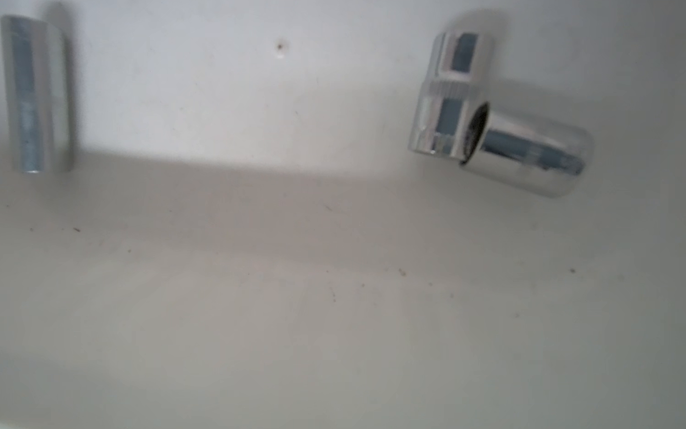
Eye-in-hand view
Prompt: What's the distance from my viewpoint to the spot at (428, 80)? Answer in a sentence.
Response: Its depth is about 0.089 metres.

Prompt: Work out how far the spot at (155, 224) is from the camera's viewpoint. Answer in a sentence.
Response: That's 0.109 metres.

Prompt: Give me the depth of the spot at (563, 210). Tell me briefly.
Response: Roughly 0.097 metres.

Prompt: Tell me how far into the scene the spot at (112, 135) sits, measured from the camera. Tell me briefly.
Response: Close to 0.106 metres.

Prompt: how far is the spot at (563, 210) from the spot at (112, 135) in real life
Answer in a sentence.
Response: I'd say 0.152 metres.

Prompt: How far apart are the spot at (155, 224) and the spot at (43, 39) in real space, point to point? Tell me briefly.
Response: Around 0.068 metres.

